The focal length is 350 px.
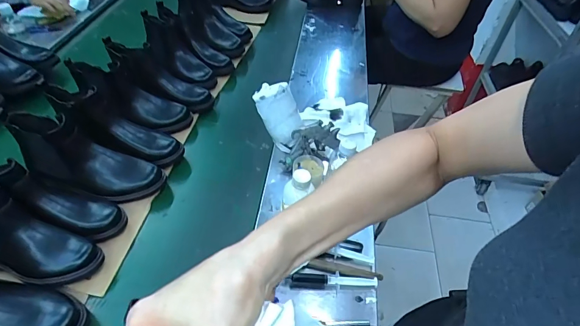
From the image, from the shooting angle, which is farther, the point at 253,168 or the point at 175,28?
the point at 175,28

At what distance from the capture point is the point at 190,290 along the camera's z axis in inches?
8.22

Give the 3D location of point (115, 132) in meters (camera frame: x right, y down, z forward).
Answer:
(-0.385, -0.068, 0.781)

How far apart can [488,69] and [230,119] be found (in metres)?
1.53

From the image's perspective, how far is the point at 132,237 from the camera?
70.4cm

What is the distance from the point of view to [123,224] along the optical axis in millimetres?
689

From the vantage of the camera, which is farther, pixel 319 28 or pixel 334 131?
pixel 319 28

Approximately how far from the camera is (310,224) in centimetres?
25.2

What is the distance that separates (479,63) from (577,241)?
199.2 cm

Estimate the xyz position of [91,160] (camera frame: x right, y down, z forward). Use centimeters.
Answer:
(-40.5, -0.6, 72.2)

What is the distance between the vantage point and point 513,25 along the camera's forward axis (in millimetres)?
1645

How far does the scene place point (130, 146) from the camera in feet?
2.57

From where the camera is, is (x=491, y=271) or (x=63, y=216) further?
(x=63, y=216)

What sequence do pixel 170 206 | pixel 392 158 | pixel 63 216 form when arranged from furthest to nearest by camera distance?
1. pixel 170 206
2. pixel 63 216
3. pixel 392 158

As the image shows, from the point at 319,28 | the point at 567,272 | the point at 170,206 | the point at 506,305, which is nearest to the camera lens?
the point at 567,272

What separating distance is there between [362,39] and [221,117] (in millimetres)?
641

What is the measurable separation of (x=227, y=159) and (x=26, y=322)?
484 millimetres

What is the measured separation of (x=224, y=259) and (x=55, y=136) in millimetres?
608

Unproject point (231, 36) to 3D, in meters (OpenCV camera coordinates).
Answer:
(-0.196, -0.422, 1.183)

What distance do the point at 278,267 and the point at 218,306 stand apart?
1.79 inches

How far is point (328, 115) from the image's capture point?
85.2 cm

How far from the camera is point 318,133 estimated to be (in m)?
0.77

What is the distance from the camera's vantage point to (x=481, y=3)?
107.8cm
